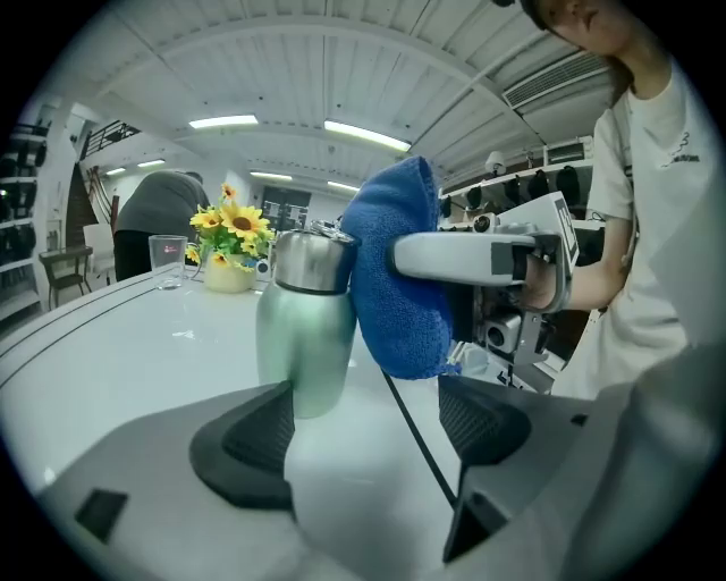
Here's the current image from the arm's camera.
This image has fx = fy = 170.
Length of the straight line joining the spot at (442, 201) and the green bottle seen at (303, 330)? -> 231.8 centimetres.
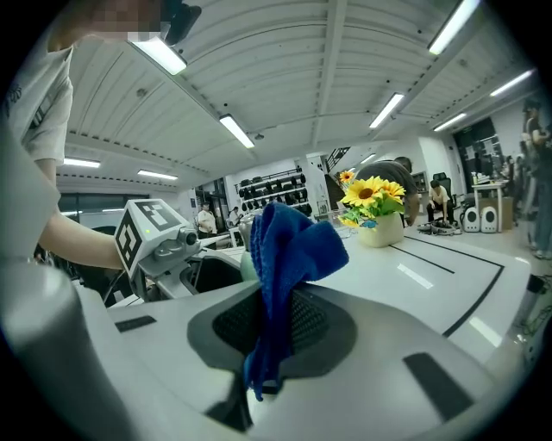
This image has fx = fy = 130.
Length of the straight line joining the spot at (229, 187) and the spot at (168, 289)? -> 470.3 centimetres.
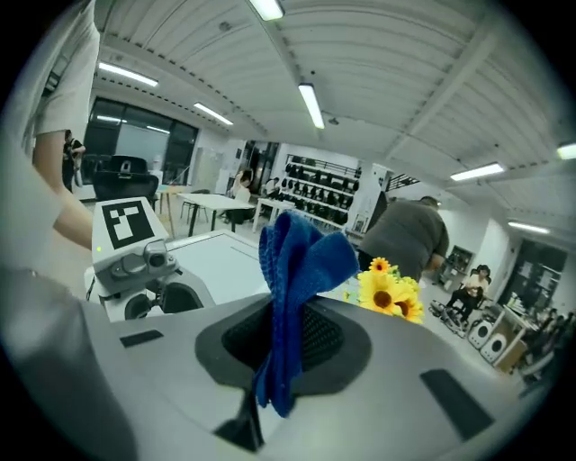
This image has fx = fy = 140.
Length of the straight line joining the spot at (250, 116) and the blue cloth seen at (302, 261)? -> 435.7 centimetres.
